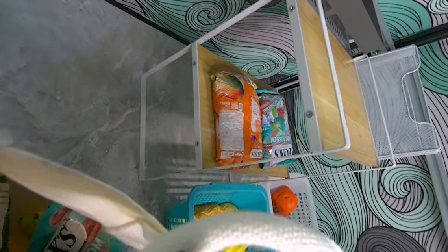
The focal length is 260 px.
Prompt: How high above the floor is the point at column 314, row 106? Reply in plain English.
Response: The point at column 314, row 106 is 33.8 cm above the floor.

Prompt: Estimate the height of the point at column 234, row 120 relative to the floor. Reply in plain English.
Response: Measured up from the floor, the point at column 234, row 120 is at 18.9 cm.

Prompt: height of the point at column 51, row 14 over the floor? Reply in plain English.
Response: Measured up from the floor, the point at column 51, row 14 is at 0.0 cm.

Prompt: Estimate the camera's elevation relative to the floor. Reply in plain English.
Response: The lens's height over the floor is 42.9 cm.

